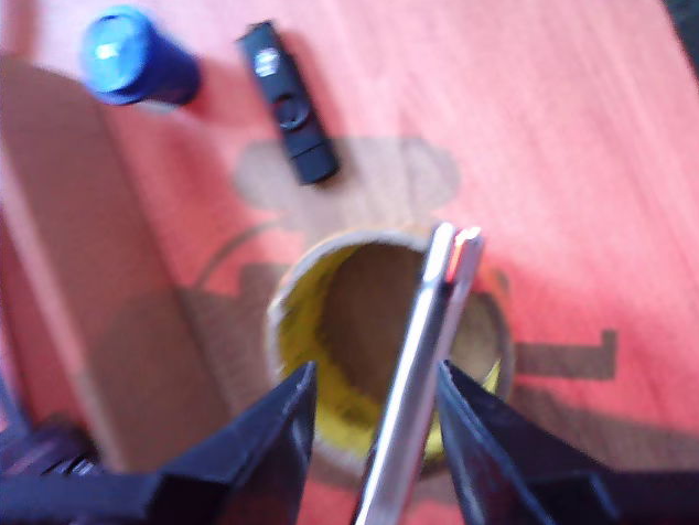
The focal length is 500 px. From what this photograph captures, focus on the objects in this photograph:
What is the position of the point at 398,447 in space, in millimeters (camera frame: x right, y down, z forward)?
(14, 54, 144)

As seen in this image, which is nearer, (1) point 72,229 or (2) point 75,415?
(1) point 72,229

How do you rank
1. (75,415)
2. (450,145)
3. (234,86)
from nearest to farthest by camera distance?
(450,145) → (234,86) → (75,415)

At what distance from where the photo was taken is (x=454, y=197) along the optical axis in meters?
0.201

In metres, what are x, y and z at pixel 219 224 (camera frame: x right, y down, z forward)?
(-0.060, -0.018, 0.234)

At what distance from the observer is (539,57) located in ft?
0.616

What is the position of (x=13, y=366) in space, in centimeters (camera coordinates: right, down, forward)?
(-18.4, 5.7, 27.9)

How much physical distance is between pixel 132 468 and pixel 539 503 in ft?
0.509

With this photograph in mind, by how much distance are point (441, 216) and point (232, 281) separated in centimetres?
10.2

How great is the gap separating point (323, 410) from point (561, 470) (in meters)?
0.121

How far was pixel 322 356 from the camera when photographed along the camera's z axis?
0.699 ft

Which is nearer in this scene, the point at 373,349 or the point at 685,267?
the point at 685,267

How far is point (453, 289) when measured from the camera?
141 mm

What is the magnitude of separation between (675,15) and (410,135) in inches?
3.95

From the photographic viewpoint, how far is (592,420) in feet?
0.632

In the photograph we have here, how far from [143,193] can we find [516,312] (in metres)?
0.180

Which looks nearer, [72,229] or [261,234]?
[72,229]

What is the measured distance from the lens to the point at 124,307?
0.206 meters

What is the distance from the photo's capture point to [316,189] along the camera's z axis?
21.8 cm

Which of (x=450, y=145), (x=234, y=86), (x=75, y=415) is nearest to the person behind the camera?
(x=450, y=145)

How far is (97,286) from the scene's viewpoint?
0.647 ft

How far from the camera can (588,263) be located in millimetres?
188

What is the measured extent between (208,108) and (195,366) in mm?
118
